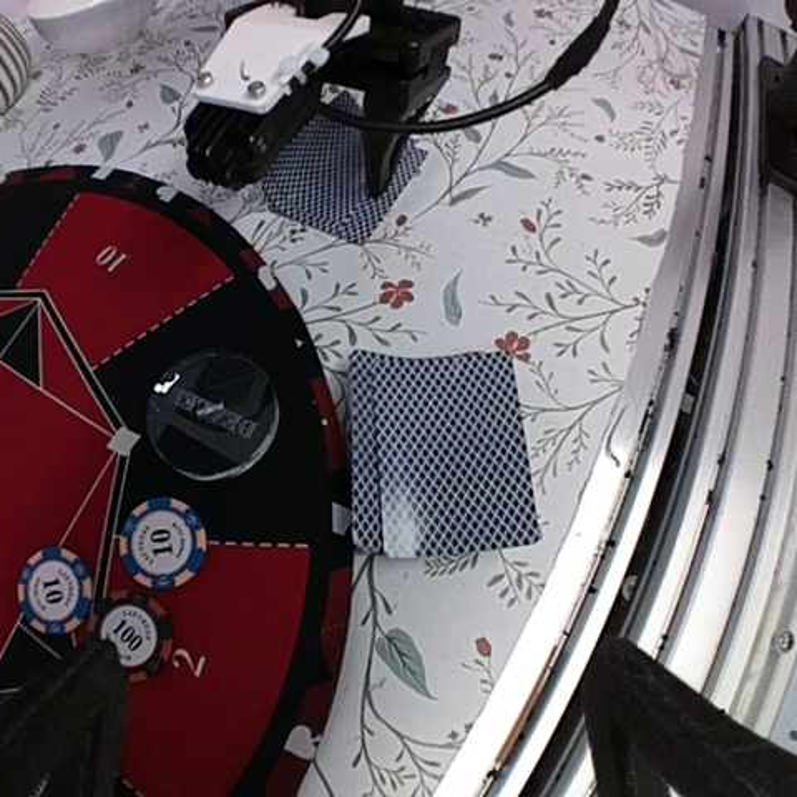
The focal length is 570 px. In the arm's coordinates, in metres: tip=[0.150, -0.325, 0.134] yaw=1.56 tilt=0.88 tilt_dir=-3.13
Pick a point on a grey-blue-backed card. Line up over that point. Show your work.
Grey-blue-backed card: at (452, 455)
Going straight down, the gripper lands at: (365, 657)
Offset right in the picture: about 0.036 m
Offset up in the picture: about 0.080 m
Picture right, in the arm's axes = (cos(yaw), sin(yaw)) = (cos(1.56), sin(1.56)) = (0.011, 1.000)
Picture up, in the arm's axes = (-sin(yaw), cos(yaw)) = (-1.000, 0.011)
Move = offset right * picture right + offset up * picture up = 0.036 * (0.011, 1.000) + 0.080 * (-1.000, 0.011) = (-0.080, 0.037) m
New position = tip + move = (0.150, -0.325) + (-0.080, 0.037) = (0.070, -0.288) m
Distance to move = sqrt((-0.080)^2 + 0.037^2) = 0.088 m
Already lined up (within 0.02 m)? 0.088 >= 0.02, so no
